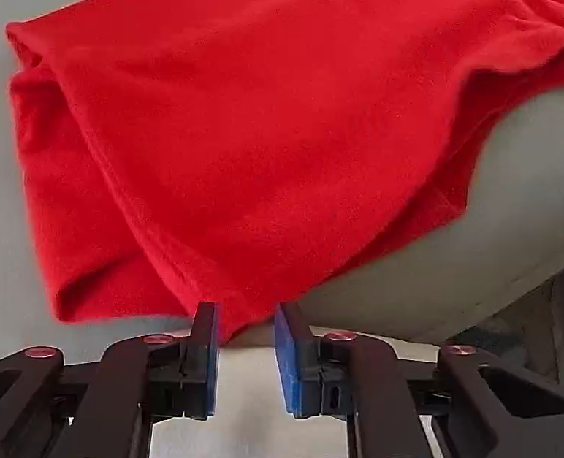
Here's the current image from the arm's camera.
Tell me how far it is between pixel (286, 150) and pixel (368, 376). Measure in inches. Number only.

6.5

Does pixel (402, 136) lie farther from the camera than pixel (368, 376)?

Yes.

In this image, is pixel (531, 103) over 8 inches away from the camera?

Yes.

